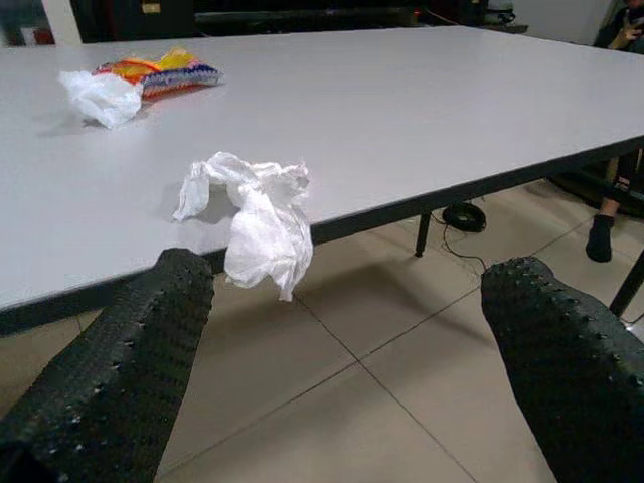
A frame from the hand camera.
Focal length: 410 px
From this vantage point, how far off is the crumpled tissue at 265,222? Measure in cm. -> Depth: 21.4 cm.
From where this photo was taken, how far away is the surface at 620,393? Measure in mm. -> Looks like 61 mm.
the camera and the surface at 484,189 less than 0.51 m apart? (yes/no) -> Yes
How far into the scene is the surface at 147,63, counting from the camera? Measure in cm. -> I'd say 45.9 cm.
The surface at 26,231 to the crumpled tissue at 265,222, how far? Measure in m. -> I get 0.146 m.
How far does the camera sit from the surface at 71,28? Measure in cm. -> It's roughly 101.8 cm from the lens.
